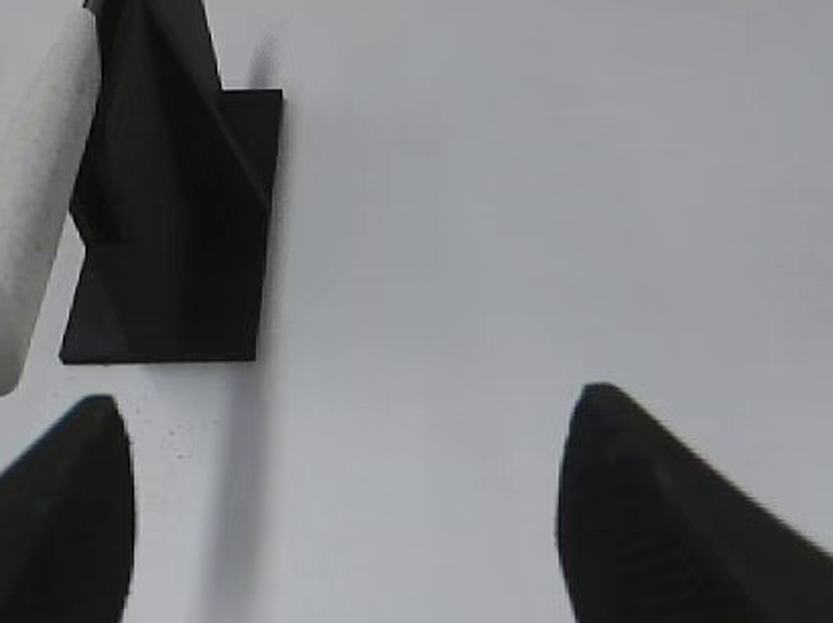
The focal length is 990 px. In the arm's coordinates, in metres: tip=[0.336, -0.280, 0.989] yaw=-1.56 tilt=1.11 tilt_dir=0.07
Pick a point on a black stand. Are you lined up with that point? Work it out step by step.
Black stand: at (183, 203)
Going straight down, the gripper lands: below the picture
Error right in the picture: about -0.083 m
Error up in the picture: about 0.219 m
Picture right, in the arm's axes = (cos(yaw), sin(yaw)) = (cos(-1.56), sin(-1.56)) = (0.011, -1.000)
Picture up, in the arm's axes = (-sin(yaw), cos(yaw)) = (1.000, 0.011)
Move = error right * picture right + error up * picture up = -0.083 * (0.011, -1.000) + 0.219 * (1.000, 0.011) = (0.218, 0.085) m
New position = tip + move = (0.336, -0.280) + (0.218, 0.085) = (0.554, -0.195) m
Distance to move = sqrt(0.218^2 + 0.085^2) = 0.234 m
Lined up (within 0.02 m)? 0.234 >= 0.02, so no
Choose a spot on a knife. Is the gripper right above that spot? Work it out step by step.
Knife: at (21, 181)
Going straight down, the gripper lands: below the picture
Error right in the picture: about -0.090 m
Error up in the picture: about 0.124 m
Picture right, in the arm's axes = (cos(yaw), sin(yaw)) = (cos(-1.56), sin(-1.56)) = (0.011, -1.000)
Picture up, in the arm's axes = (-sin(yaw), cos(yaw)) = (1.000, 0.011)
Move = error right * picture right + error up * picture up = -0.090 * (0.011, -1.000) + 0.124 * (1.000, 0.011) = (0.123, 0.091) m
New position = tip + move = (0.336, -0.280) + (0.123, 0.091) = (0.459, -0.189) m
Distance to move = sqrt(0.123^2 + 0.091^2) = 0.153 m
Lined up (within 0.02 m)? 0.153 >= 0.02, so no
